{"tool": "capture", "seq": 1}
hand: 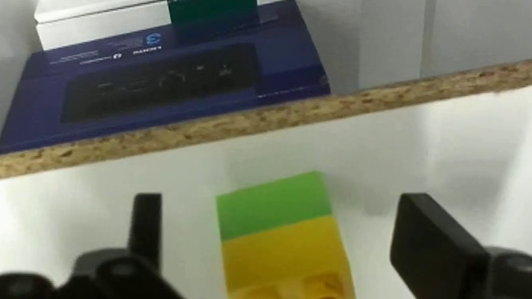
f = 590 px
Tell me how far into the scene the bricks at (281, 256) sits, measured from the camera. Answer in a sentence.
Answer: I'd say 14.9 cm.
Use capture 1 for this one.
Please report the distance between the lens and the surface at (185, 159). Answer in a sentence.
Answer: Its depth is about 16.0 cm.
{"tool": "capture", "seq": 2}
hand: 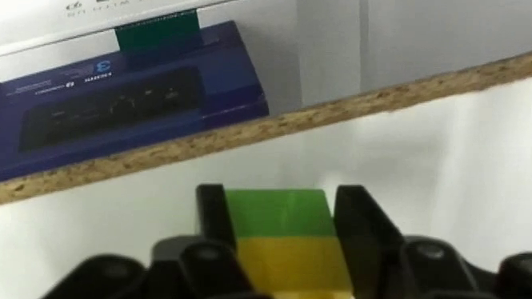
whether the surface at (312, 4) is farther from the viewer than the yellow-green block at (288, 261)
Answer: Yes
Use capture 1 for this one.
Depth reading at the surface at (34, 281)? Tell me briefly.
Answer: Roughly 10.7 cm from the viewpoint.
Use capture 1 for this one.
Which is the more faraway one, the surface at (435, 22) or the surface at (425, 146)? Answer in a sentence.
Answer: I'd go with the surface at (435, 22).
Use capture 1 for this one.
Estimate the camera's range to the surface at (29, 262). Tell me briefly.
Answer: Depth: 17.2 cm.
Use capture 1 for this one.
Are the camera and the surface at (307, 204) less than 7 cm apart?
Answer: No
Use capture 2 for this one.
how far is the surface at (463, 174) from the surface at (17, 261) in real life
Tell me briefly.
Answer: Around 15.0 cm, point to point.
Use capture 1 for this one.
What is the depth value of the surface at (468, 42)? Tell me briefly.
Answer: Roughly 38.8 cm from the viewpoint.
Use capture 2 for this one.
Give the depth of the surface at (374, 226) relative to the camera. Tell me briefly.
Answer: About 14.5 cm from the camera.
